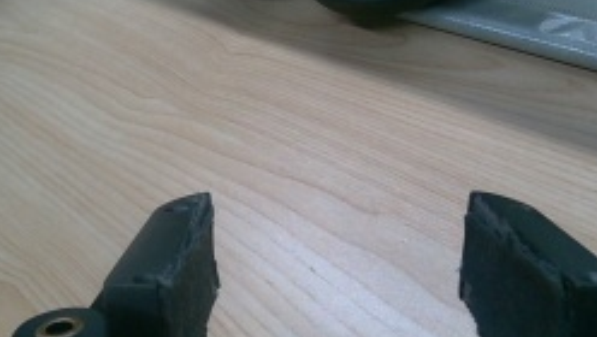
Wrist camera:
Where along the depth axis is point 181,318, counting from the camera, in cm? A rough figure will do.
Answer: Looks like 7 centimetres.
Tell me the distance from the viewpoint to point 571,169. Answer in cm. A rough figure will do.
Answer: Point 571,169 sits about 20 centimetres away.
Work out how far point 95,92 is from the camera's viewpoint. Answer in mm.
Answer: Approximately 321 millimetres.
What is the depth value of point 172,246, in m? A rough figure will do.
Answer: It's 0.08 metres away.
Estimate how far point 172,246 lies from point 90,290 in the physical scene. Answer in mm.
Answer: approx 171 millimetres
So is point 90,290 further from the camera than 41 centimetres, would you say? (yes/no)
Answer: no
